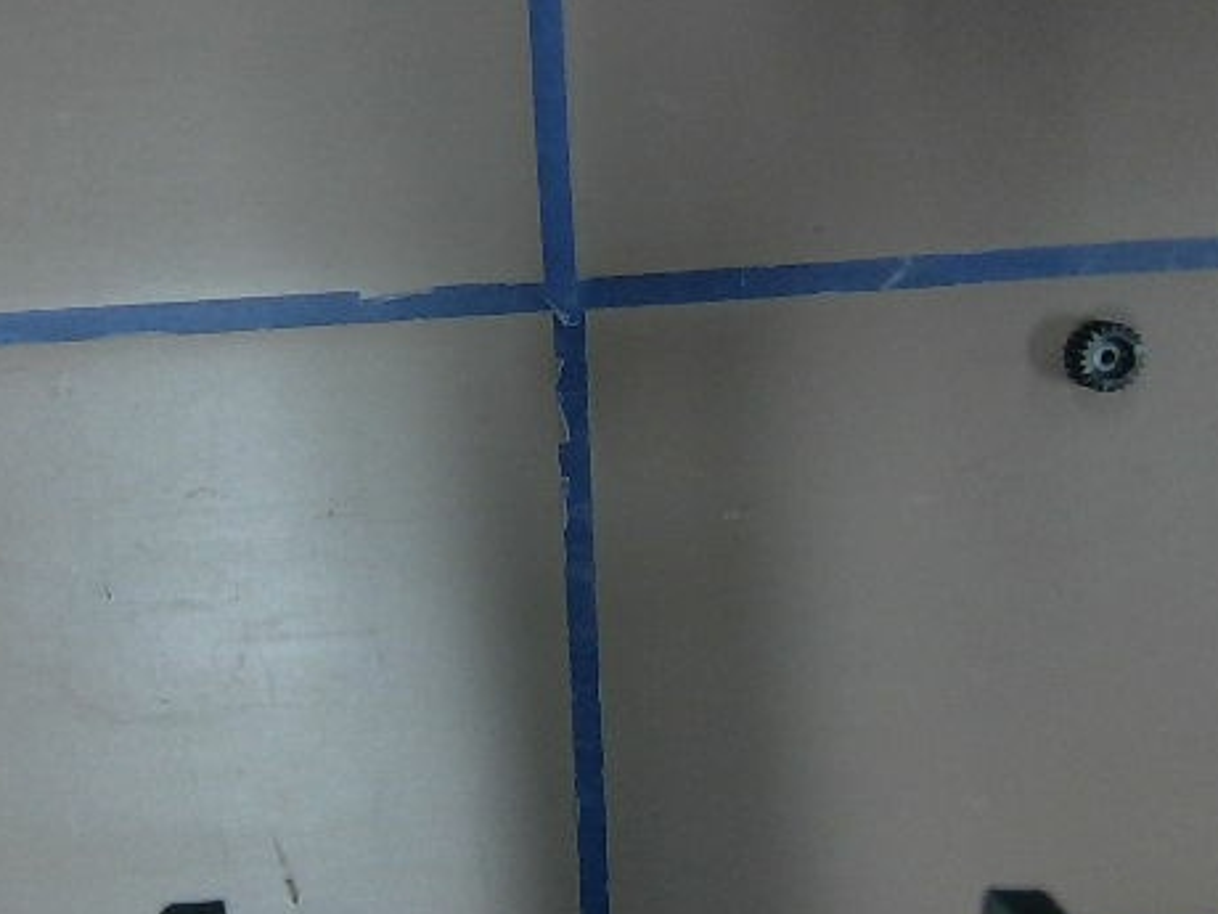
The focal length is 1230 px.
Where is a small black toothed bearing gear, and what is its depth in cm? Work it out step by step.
Location: (1105, 351)
Endpoints: (1065, 355), (1145, 355)
Size in the image = 1145 − 1065 = 80 px
Real size ≈ 2.4 cm
Depth = focal length × real size ÷ size in the image = 1230 × 2.4 ÷ 80 = 36.9 cm
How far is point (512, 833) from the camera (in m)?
0.417
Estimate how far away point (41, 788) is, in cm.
40.7
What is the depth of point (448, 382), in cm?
38.3
